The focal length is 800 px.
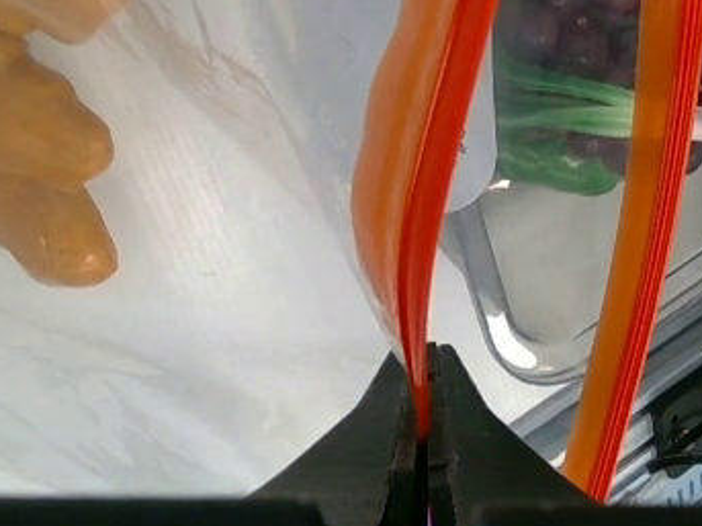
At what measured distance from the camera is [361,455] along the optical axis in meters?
0.089

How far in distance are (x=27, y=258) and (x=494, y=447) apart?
234mm

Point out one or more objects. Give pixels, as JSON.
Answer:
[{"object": "red zipper", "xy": [439, 162]}]

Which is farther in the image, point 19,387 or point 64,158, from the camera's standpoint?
point 19,387

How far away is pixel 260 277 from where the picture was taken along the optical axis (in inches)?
13.42

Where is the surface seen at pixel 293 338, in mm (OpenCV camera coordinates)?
(-25, 33, 359)

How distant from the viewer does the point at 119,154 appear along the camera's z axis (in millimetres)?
297

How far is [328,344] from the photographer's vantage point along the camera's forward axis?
36.9cm

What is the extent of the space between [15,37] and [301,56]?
0.329ft

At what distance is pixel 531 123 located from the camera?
0.295 m

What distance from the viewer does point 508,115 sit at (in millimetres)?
294

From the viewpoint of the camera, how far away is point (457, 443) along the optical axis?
92mm

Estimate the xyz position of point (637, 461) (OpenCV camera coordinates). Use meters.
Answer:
(0.187, 0.130, 0.506)

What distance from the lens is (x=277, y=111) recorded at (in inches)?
12.46

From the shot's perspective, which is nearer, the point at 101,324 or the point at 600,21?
the point at 600,21

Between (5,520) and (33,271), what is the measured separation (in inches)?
10.74

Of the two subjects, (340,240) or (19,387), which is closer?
(19,387)

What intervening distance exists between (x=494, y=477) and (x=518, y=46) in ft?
0.759
